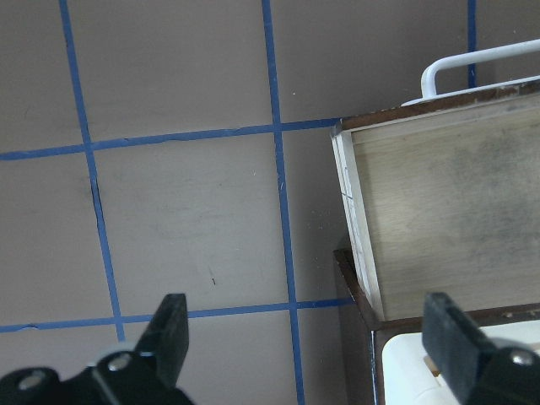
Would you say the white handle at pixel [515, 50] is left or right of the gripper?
Measured against the claw, the white handle at pixel [515, 50] lies right.
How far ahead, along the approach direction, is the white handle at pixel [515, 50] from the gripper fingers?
Measured along the approach axis, the fingertips are short of the white handle at pixel [515, 50] by 0.210 meters.
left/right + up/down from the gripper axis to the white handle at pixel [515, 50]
The in-plane displacement from the gripper axis to the white handle at pixel [515, 50] amounts to 0.187 meters to the right and 0.128 meters up.
